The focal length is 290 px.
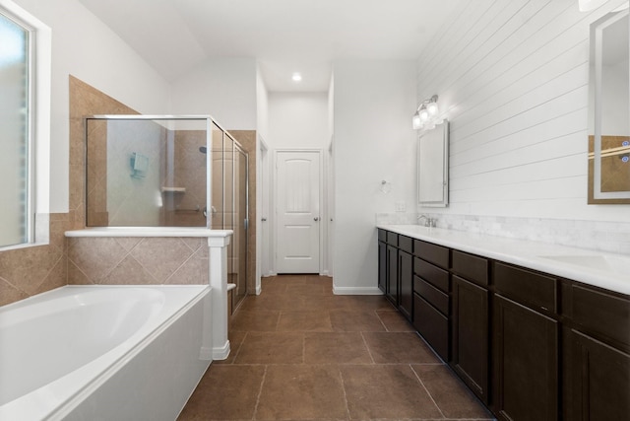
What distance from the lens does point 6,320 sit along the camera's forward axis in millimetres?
1419

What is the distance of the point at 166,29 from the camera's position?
9.20 feet

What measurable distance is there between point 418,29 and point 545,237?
2411mm

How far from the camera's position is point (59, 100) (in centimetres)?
195

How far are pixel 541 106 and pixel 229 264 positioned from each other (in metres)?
2.51

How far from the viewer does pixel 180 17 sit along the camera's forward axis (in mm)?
2766

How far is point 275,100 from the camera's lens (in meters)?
4.52

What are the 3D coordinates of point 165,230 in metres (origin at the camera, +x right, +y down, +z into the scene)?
(-1.09, 0.14, 2.13)

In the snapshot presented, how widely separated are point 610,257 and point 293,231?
3717 millimetres

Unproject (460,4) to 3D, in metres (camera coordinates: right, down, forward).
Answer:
(1.27, -1.80, 2.55)

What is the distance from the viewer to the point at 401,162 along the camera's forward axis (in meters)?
3.55

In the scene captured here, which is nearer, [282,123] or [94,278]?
[94,278]

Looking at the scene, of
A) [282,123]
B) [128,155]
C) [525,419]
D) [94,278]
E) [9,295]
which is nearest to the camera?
[525,419]

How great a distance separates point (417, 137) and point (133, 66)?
3097 millimetres

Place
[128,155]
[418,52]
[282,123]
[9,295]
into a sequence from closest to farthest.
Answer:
1. [9,295]
2. [128,155]
3. [418,52]
4. [282,123]

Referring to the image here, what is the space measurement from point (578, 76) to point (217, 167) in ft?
7.88

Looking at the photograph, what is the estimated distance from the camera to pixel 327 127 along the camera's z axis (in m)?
4.50

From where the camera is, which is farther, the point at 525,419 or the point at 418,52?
the point at 418,52

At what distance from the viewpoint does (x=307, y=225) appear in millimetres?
4594

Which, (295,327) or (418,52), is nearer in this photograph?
(295,327)

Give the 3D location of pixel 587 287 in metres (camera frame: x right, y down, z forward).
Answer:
(0.85, 0.24, 0.91)

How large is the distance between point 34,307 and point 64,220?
2.08ft

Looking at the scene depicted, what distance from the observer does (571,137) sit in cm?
151
